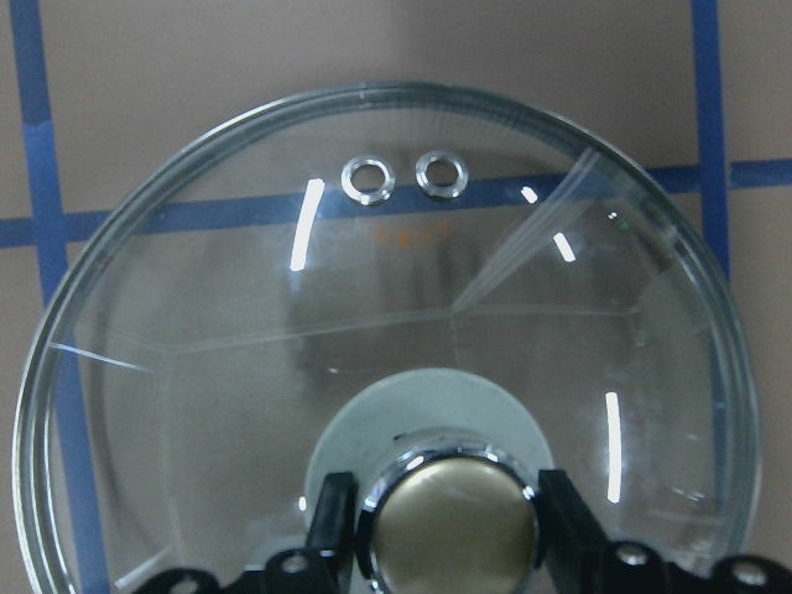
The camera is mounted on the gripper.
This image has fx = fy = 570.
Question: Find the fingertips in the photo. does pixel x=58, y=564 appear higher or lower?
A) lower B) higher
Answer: A) lower

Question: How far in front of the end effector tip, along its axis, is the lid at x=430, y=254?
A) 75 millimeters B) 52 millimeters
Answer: B) 52 millimeters

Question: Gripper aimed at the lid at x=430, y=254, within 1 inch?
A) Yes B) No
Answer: B) No

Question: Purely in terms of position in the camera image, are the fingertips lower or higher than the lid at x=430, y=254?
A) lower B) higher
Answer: A) lower

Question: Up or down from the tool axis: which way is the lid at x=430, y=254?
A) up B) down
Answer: A) up

